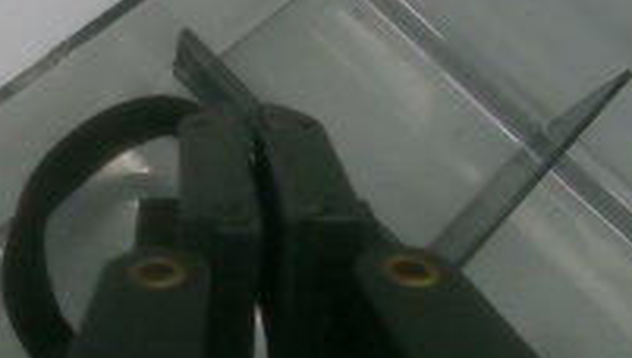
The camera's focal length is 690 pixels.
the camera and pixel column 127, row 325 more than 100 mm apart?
no
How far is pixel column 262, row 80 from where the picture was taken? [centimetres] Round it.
around 14 cm
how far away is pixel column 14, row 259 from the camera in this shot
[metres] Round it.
around 0.09 m
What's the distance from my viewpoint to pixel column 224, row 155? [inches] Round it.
around 3 in
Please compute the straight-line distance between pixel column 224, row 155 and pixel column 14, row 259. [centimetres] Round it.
around 3 cm
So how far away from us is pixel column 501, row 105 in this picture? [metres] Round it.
around 0.16 m
